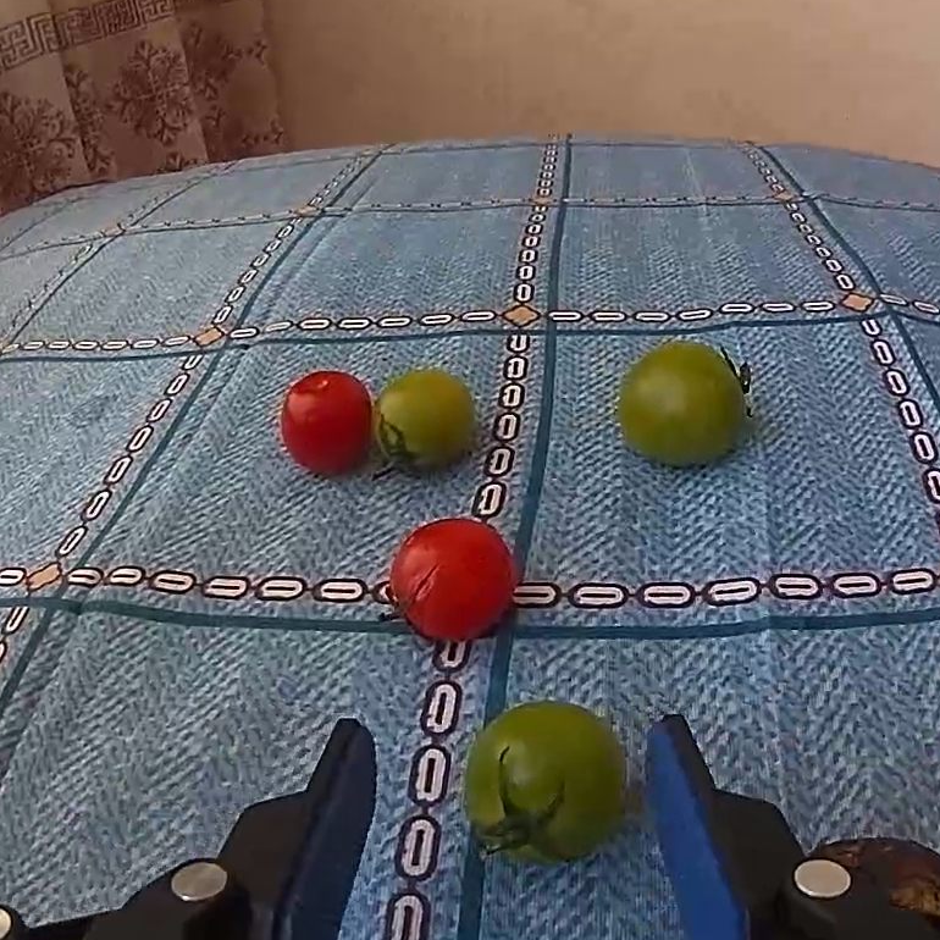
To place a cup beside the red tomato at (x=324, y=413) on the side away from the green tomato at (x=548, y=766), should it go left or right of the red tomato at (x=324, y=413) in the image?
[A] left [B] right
[A] left
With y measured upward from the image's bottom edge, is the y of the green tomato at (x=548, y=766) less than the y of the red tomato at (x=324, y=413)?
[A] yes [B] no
[A] yes
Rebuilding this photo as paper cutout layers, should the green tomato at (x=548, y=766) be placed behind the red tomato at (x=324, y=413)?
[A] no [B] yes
[A] no
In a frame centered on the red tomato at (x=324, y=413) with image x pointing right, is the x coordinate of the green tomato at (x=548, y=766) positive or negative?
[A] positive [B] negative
[A] positive
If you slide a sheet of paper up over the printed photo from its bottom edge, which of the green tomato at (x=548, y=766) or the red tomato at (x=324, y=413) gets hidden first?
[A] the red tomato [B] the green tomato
[B] the green tomato
